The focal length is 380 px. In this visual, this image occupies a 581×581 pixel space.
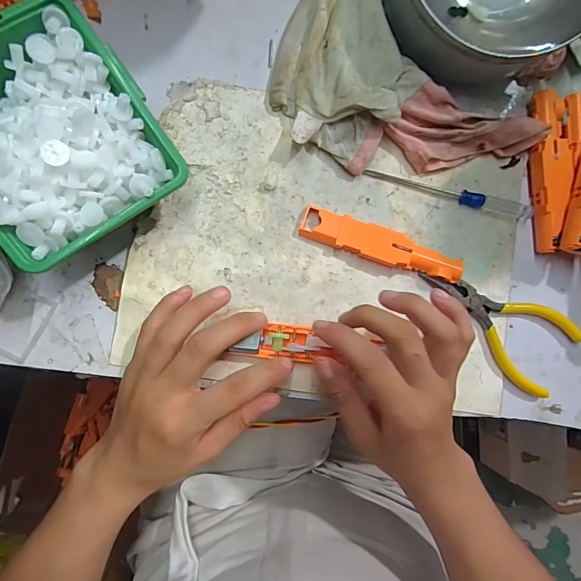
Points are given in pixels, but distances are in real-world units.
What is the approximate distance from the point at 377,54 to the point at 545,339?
0.790 feet

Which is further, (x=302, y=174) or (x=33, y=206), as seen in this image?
(x=302, y=174)

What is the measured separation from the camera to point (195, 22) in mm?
282

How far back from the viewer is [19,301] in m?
0.26

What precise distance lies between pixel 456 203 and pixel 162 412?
24.9cm

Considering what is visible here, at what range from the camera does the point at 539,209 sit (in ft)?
0.92

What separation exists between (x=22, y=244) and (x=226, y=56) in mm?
191

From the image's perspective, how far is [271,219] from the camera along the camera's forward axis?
27.5cm

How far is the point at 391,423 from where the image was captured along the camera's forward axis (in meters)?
0.22

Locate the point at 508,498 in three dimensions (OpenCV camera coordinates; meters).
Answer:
(0.543, 0.518, 0.949)

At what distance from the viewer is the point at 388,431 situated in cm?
21.9

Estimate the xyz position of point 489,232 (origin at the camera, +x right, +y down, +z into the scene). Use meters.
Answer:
(0.150, -0.044, 0.288)

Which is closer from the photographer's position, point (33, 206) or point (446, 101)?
point (33, 206)

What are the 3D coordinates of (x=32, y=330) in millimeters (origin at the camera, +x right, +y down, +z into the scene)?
(-171, 27, 255)

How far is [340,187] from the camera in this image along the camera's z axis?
28.2 cm

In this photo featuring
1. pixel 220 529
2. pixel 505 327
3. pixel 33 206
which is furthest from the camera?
pixel 220 529

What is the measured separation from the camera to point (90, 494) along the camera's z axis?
23.9 centimetres

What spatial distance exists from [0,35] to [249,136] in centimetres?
14.8

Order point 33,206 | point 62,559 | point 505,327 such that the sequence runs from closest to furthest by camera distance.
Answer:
point 33,206, point 62,559, point 505,327

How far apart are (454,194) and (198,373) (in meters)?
0.23

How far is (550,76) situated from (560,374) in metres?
0.23

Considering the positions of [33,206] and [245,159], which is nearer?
[33,206]

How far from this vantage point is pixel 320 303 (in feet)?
0.90
